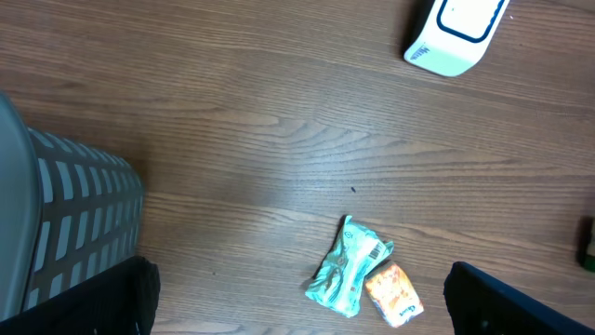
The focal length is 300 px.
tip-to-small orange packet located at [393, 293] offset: 13 cm to the right / 25 cm down / 22 cm forward
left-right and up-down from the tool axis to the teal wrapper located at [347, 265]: 6 cm to the right / 21 cm down
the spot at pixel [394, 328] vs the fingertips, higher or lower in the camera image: lower
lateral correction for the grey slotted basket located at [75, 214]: left
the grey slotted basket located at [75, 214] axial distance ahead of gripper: 9 cm
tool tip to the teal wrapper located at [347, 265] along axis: 23 cm
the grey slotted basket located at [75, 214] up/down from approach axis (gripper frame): 4 cm down
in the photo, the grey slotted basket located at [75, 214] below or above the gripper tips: above
